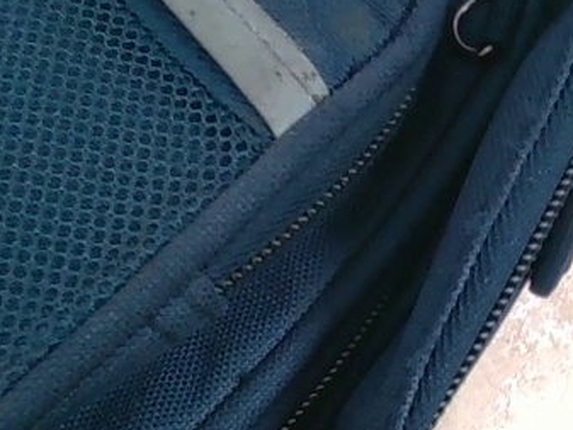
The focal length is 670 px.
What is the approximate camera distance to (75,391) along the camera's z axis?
82mm

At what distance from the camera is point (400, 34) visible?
0.297 feet

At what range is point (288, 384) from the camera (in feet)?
0.314

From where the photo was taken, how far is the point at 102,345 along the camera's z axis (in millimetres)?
81

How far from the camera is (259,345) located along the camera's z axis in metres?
0.091

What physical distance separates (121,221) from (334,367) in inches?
1.47

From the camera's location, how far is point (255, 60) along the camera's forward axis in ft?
0.296

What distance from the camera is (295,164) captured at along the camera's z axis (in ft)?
0.277

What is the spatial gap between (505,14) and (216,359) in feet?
0.220

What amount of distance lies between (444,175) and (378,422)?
40 millimetres

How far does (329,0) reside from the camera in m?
0.093

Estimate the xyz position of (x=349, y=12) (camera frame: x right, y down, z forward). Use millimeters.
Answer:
(9, -28, 92)

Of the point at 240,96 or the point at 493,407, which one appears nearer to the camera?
the point at 240,96

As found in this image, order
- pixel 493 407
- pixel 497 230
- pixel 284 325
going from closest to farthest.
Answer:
1. pixel 497 230
2. pixel 284 325
3. pixel 493 407

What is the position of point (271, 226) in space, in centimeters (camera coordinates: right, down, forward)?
(-0.2, 0.2, 8.7)

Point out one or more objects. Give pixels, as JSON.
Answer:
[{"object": "student bag", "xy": [89, 198]}]
